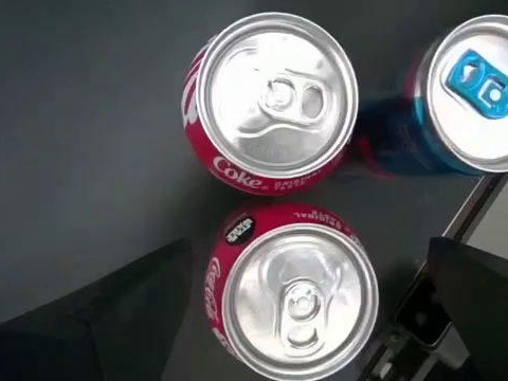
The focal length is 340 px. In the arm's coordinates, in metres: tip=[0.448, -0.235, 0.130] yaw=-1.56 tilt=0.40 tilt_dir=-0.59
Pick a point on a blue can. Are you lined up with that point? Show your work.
Blue can: at (488, 95)
Going straight down, the gripper lands at: (301, 249)
Gap right in the picture ~ 0.061 m
Gap up in the picture ~ 0.052 m
Picture right, in the arm's axes = (cos(yaw), sin(yaw)) = (cos(-1.56), sin(-1.56)) = (0.011, -1.000)
Picture up, in the arm's axes = (-sin(yaw), cos(yaw)) = (1.000, 0.011)
Move = gap right * picture right + gap up * picture up = 0.061 * (0.011, -1.000) + 0.052 * (1.000, 0.011) = (0.053, -0.060) m
Goal = tip + move = (0.448, -0.235) + (0.053, -0.060) = (0.501, -0.295) m
Length of the move = sqrt(0.053**2 + (-0.060)**2) = 0.080 m
Lined up (within 0.02 m)? 0.080 >= 0.02, so no
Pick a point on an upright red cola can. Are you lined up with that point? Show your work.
Upright red cola can: at (292, 291)
Going straight down, the gripper lands at: (301, 249)
Gap right in the picture ~ -0.003 m
Gap up in the picture ~ -0.014 m
Picture right, in the arm's axes = (cos(yaw), sin(yaw)) = (cos(-1.56), sin(-1.56)) = (0.011, -1.000)
Picture up, in the arm's axes = (-sin(yaw), cos(yaw)) = (1.000, 0.011)
Move = gap right * picture right + gap up * picture up = -0.003 * (0.011, -1.000) + (-0.014) * (1.000, 0.011) = (-0.014, 0.003) m
Goal = tip + move = (0.448, -0.235) + (-0.014, 0.003) = (0.434, -0.232) m
Length of the move = sqrt((-0.014)**2 + 0.003**2) = 0.014 m
Lined up (within 0.02 m)? 0.014 < 0.02, so yes
